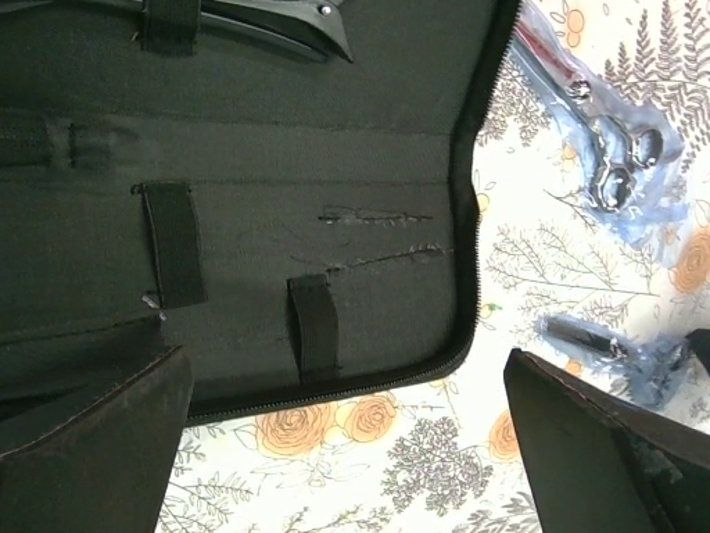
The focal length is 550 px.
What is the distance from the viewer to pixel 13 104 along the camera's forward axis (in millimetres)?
161

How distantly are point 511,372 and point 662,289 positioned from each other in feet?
0.86

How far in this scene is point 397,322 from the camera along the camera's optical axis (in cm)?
22.8

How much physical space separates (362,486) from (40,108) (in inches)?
8.66

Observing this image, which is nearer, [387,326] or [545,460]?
[545,460]

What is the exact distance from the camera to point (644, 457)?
7.8cm

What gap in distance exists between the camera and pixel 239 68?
0.18 meters

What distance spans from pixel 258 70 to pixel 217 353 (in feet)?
0.33

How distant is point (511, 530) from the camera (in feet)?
1.14

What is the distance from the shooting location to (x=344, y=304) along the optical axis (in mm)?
217

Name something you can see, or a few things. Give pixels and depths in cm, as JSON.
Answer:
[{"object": "black clip", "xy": [268, 6], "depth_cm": 17.0}, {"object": "strap", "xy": [171, 0], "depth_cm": 15.7}, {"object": "open pouch", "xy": [268, 233], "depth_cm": 20.4}]

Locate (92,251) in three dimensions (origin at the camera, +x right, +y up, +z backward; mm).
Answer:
(-85, 5, -176)

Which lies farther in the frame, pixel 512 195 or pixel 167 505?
pixel 512 195

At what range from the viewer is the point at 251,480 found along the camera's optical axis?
9.62 inches

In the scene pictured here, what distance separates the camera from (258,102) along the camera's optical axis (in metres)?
0.19

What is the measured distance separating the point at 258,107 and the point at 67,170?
0.07 metres

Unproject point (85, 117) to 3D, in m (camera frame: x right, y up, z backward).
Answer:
(-0.084, 0.046, -0.170)

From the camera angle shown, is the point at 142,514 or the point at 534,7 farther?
the point at 534,7
